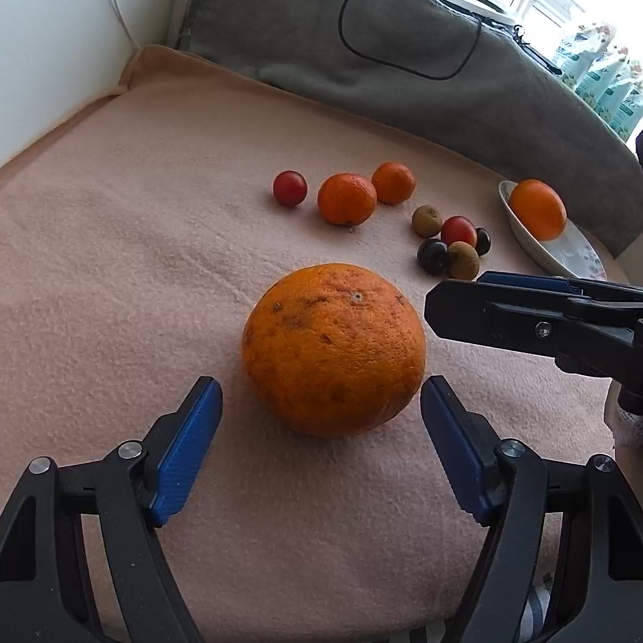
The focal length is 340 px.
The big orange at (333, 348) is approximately 0.065 meters in width.
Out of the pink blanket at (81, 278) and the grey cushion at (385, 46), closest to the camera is the pink blanket.
